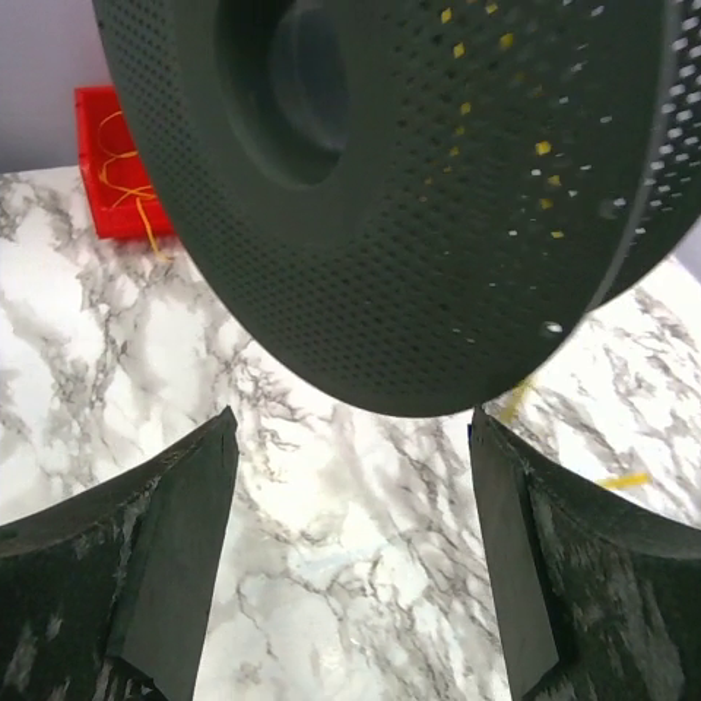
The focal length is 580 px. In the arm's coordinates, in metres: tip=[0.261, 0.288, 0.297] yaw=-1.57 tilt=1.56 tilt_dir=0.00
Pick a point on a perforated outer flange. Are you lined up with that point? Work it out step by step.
Perforated outer flange: pixel (416, 281)
Spot straight below the gripper: (301, 664)
Error right in the picture ≈ 0.011 m
Error up in the picture ≈ 0.024 m
Picture right, in the arm's axes = (cos(yaw), sin(yaw)) = (cos(-1.57), sin(-1.57)) = (0.001, -1.000)
Picture up, in the arm's axes = (-sin(yaw), cos(yaw)) = (1.000, 0.001)
Move = error right * picture right + error up * picture up = 0.011 * (0.001, -1.000) + 0.024 * (1.000, 0.001) = (0.024, -0.011) m
New position = tip + move = (0.261, 0.288) + (0.024, -0.011) = (0.285, 0.277) m
Length of the move = sqrt(0.024^2 + (-0.011)^2) = 0.026 m
Lined up (within 0.02 m)? 0.026 >= 0.02, so no
